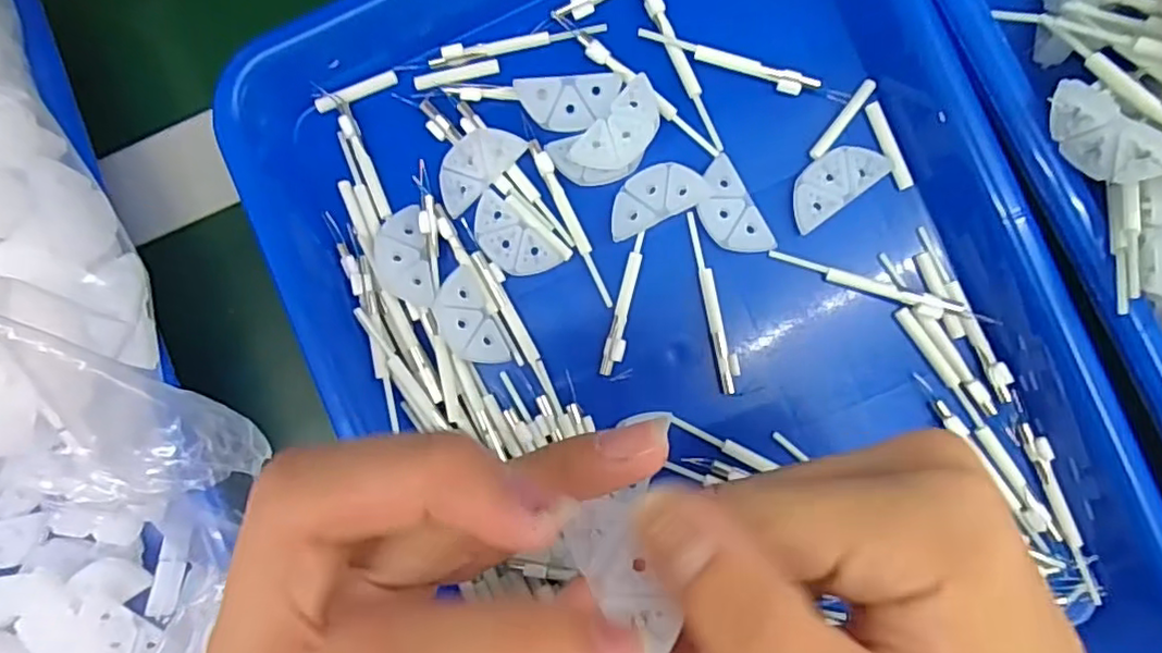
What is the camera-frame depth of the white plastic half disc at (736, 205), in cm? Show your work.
Edge pixels: (715, 157), (769, 251)
Real size across the view ~ 4.1 cm
Size in the image = sqrt((769 - 715)**2 + (251 - 157)**2) = 108 px
Focal length ~ 670 px
Distance = focal length * real size / size in the image = 670 * 4.1 / 108 = 25.4 cm
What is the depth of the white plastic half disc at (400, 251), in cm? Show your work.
Edge pixels: (407, 206), (424, 310)
Real size across the view ~ 4.0 cm
Size in the image = sqrt((424 - 407)**2 + (310 - 206)**2) = 105 px
Distance = focal length * real size / size in the image = 670 * 4.0 / 105 = 25.5 cm
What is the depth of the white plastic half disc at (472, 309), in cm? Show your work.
Edge pixels: (457, 266), (503, 363)
Real size across the view ~ 4.1 cm
Size in the image = sqrt((503 - 457)**2 + (363 - 266)**2) = 107 px
Distance = focal length * real size / size in the image = 670 * 4.1 / 107 = 25.7 cm
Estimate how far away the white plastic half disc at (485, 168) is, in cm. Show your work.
Edge pixels: (446, 210), (522, 138)
Real size across the view ~ 4.0 cm
Size in the image = sqrt((522 - 446)**2 + (210 - 138)**2) = 105 px
Distance = focal length * real size / size in the image = 670 * 4.0 / 105 = 25.5 cm
